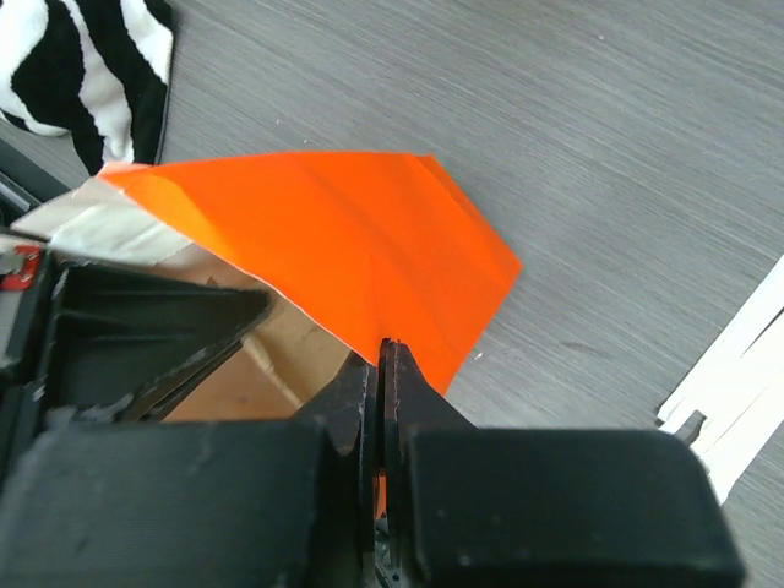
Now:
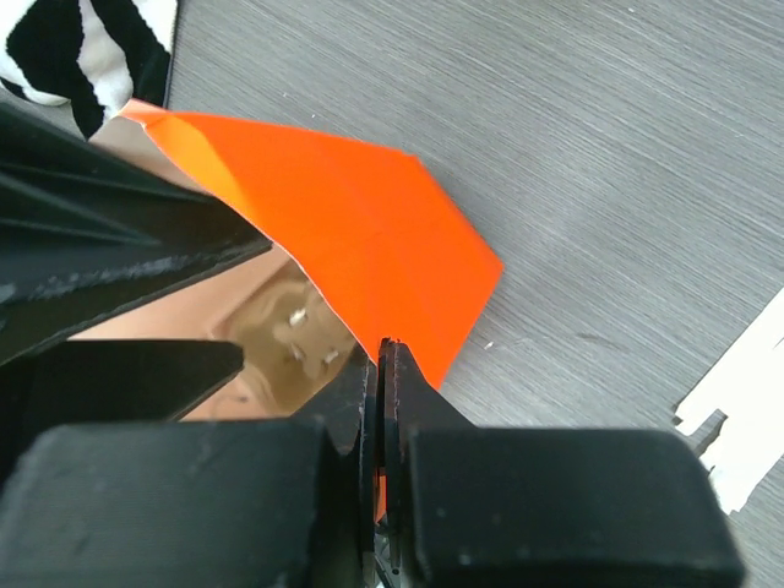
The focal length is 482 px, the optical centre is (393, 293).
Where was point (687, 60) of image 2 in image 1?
[655, 83]
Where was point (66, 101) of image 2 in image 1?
[67, 131]
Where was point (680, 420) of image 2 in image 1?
[662, 422]
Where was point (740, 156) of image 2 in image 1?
[707, 171]
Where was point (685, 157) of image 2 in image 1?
[657, 173]
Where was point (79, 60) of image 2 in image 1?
[80, 94]
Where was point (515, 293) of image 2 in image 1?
[502, 305]
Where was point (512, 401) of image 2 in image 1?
[503, 408]
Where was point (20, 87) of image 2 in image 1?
[22, 120]
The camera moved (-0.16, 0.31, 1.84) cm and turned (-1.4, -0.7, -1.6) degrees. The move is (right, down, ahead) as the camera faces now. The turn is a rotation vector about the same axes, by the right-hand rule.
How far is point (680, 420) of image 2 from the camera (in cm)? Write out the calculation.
In image 1: (662, 422)
Lens distortion: small
With the camera's turn undone = (662, 422) rotated by (1.4, 0.7, 1.6) degrees = (664, 418)
Disparity in x = 664 − 680 = -16 px
Pixels from centre = 664 − 393 = 271 px
Depth = (focal length × move right − pixels from centre × move ahead) / disparity = (482 × (-0.16) − 271 × 1.84) / (-16) = (-77.12 − 498.64) / (-16) = -575.76 / (-16) = 36.0 cm
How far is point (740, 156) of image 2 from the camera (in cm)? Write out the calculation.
In image 1: (707, 171)
Lens distortion: small
With the camera's turn undone = (707, 171) rotated by (1.4, 0.7, 1.6) degrees = (721, 166)
Disparity in x = 721 − 740 = -19 px
Pixels from centre = 721 − 393 = 328 px
Depth = (focal length × move right − pixels from centre × move ahead) / disparity = (482 × (-0.16) − 328 × 1.84) / (-19) = (-77.12 − 603.52) / (-19) = -680.64 / (-19) = 35.8 cm
